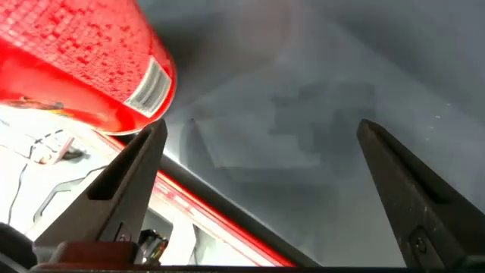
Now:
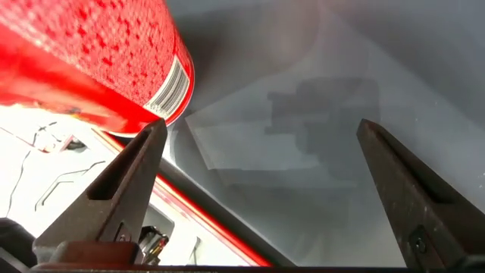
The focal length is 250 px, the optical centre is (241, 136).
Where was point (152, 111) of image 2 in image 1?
[134, 107]
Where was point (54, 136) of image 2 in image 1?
[50, 148]
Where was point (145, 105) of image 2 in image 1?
[125, 102]
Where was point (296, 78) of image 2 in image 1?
[274, 72]
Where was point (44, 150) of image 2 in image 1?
[40, 162]
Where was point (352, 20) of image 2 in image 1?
[324, 15]
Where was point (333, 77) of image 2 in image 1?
[309, 70]
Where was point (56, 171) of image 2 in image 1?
[54, 181]
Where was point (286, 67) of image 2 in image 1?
[263, 62]
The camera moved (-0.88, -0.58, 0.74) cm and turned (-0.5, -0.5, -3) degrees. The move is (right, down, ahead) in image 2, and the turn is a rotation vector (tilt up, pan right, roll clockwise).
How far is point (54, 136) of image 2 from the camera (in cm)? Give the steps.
Same point in image 1: (50, 148)
Lens distortion: small
Corrected for the turn = (50, 148) rotated by (0.5, 0.5, 3) degrees = (53, 136)
Parallax in x = 53 − 54 = -1 px, too small to triangulate
Depth ≈ 105.3 cm
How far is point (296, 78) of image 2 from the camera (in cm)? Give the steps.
Same point in image 1: (274, 72)
Lens distortion: small
Corrected for the turn = (274, 72) rotated by (0.5, 0.5, 3) degrees = (280, 71)
Parallax in x = 280 − 296 = -16 px
Pixels from centre = 280 − 241 = 39 px
Depth = (focal length × move right − pixels from centre × move ahead) / parallax = (250 × (-0.88) − 39 × 0.74) / (-16) = (-220 − 28.86) / (-16) = -248.86 / (-16) = 15.6 cm
